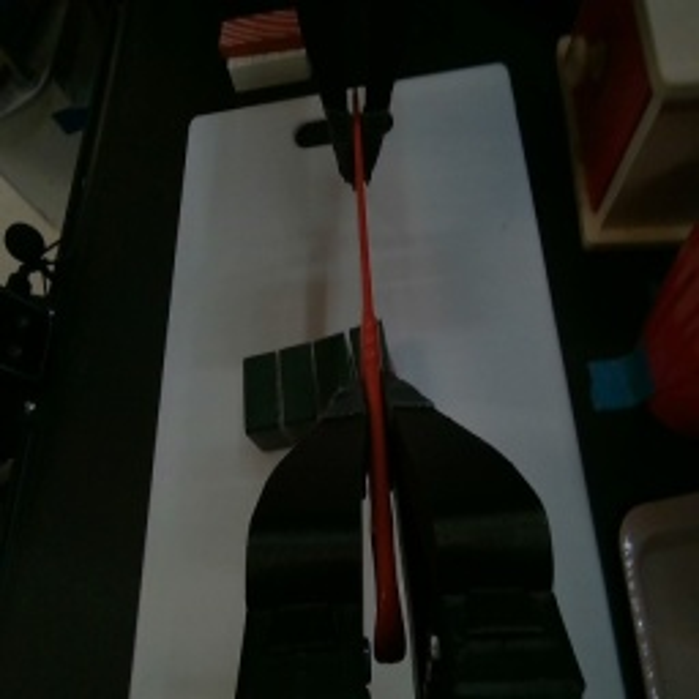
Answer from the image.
(1) Point (61,615) or point (520,88): which one is nearer the camera?
(1) point (520,88)
(2) point (61,615)
Solution: 2
(2) Give an estimate of the distance between point (258,402) and point (520,88).
(1) 28 cm
(2) 43 cm
(3) 107 cm
(4) 68 cm
Solution: 1
(3) What's the distance from my viewpoint to point (263,378)?
(1) 5 cm
(2) 25 cm
(3) 9 cm
(4) 15 cm
Solution: 2
(4) What depth does the camera see point (615,241) at?
(1) 28 cm
(2) 73 cm
(3) 18 cm
(4) 45 cm
Solution: 1
(5) Of point (258,402) and point (143,167), which lies nearer to the camera?
(1) point (143,167)
(2) point (258,402)
Solution: 2
(6) Looking at this photo, what's the depth of point (593,408)?
(1) 26 cm
(2) 46 cm
Solution: 1
